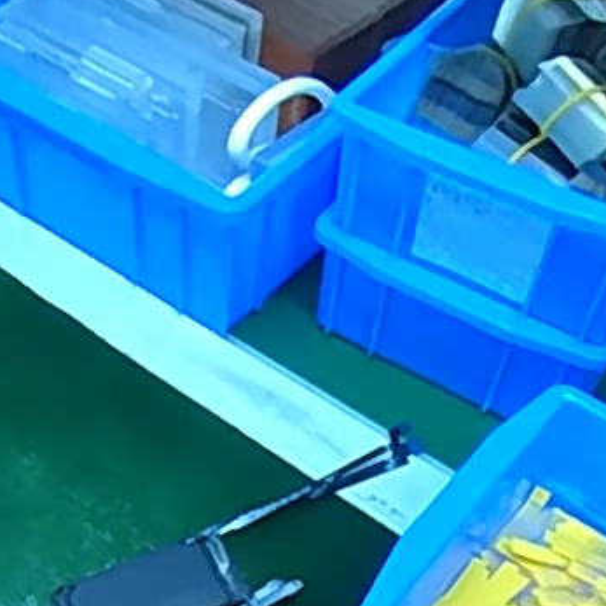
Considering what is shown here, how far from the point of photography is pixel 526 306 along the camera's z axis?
415 millimetres

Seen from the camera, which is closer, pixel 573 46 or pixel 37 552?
pixel 37 552

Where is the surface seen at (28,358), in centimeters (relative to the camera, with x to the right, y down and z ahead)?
(-12.6, 2.5, 45.6)

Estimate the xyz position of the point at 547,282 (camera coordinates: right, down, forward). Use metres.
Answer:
(0.090, -0.006, 0.403)

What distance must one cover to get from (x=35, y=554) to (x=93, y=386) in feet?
0.30

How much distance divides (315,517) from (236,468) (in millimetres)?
38

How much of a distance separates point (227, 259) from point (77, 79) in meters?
0.12

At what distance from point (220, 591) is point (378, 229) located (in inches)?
6.41

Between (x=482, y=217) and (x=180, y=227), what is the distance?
0.419 ft

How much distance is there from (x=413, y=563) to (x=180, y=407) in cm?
14.9

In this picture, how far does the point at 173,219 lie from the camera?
0.45 metres

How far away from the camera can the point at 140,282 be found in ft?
1.61

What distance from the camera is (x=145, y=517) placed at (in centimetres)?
40.0

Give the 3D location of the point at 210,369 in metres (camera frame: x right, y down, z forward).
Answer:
(-0.043, 0.031, 0.468)

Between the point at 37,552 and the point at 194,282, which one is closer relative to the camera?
the point at 37,552

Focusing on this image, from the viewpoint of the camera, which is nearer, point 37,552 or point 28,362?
point 37,552

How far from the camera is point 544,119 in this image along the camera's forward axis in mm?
411

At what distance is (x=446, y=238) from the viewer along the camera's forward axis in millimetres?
421

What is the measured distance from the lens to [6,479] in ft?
1.33

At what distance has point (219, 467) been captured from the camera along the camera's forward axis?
413mm

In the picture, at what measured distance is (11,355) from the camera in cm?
45.7
